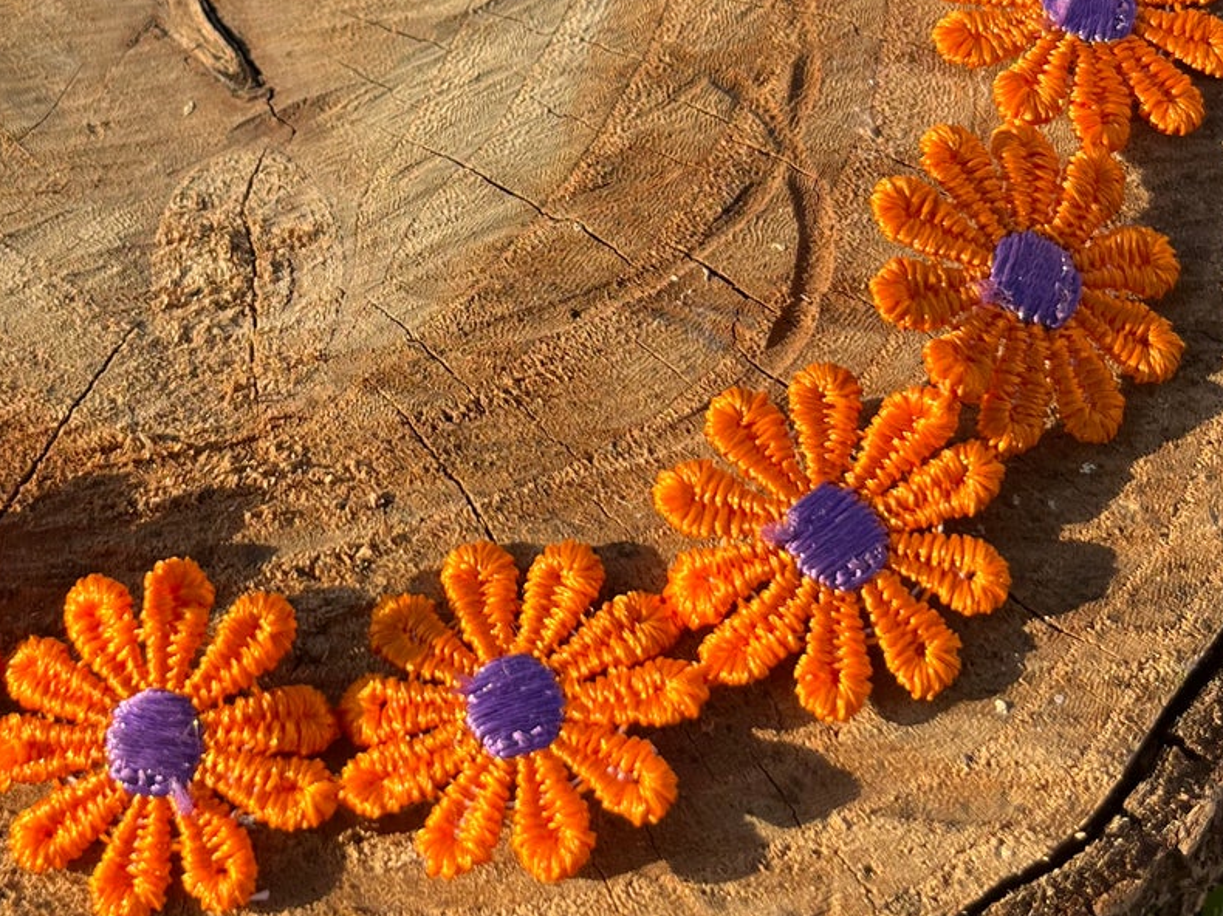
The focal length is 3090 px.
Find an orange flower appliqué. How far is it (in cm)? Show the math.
Location: (160, 740)
Edges: (92, 904), (253, 588)
Span in pixels = √((253 - 92)² + (904 - 588)²) = 355 px
Physical span ≈ 2.4 cm
Depth = focal length · physical span / span in pixels = 3090 · 2.4 / 355 = 20.9 cm
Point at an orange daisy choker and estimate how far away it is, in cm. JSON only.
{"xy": [198, 666], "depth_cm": 20.9}
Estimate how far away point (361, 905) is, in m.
0.203
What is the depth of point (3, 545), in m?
0.220
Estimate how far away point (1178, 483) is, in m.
0.216
